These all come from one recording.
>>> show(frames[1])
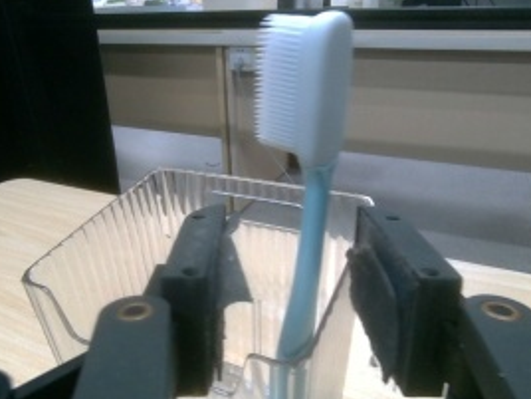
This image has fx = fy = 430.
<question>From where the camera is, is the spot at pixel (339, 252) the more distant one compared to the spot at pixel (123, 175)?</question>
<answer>no</answer>
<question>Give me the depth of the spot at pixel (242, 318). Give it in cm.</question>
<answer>23 centimeters</answer>
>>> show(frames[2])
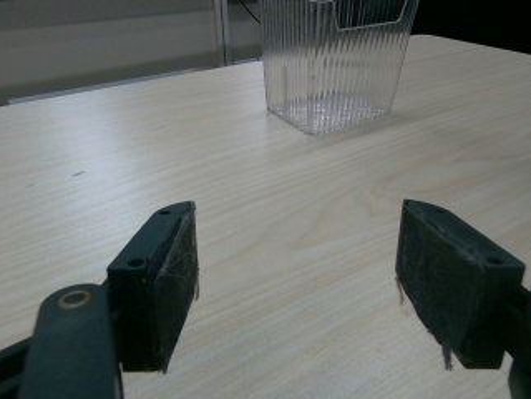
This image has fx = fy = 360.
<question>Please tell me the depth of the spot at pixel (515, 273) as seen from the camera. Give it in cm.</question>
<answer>6 centimeters</answer>
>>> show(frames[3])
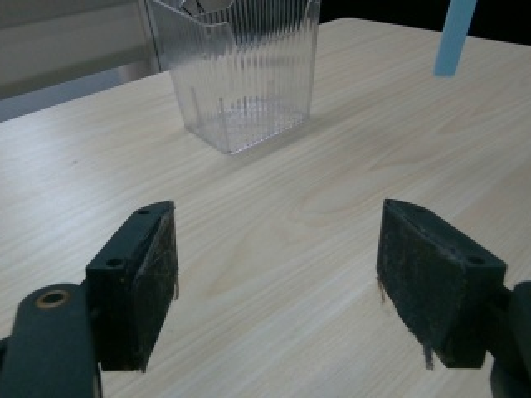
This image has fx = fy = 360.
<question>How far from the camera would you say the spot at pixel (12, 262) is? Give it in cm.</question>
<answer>22 centimeters</answer>
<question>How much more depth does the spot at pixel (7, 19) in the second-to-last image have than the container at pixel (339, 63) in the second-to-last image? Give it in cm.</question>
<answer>85 centimeters</answer>
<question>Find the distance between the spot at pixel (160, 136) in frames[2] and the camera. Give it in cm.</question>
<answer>31 centimeters</answer>
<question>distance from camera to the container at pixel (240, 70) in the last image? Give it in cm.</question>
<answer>26 centimeters</answer>
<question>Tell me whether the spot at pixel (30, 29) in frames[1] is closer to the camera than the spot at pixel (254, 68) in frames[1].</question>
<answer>yes</answer>
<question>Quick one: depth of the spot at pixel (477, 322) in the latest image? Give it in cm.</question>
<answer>7 centimeters</answer>
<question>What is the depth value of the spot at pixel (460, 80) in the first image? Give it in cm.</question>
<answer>121 centimeters</answer>
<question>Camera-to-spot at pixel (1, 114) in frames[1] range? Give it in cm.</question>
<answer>123 centimeters</answer>
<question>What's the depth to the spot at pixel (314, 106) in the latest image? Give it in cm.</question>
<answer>37 centimeters</answer>
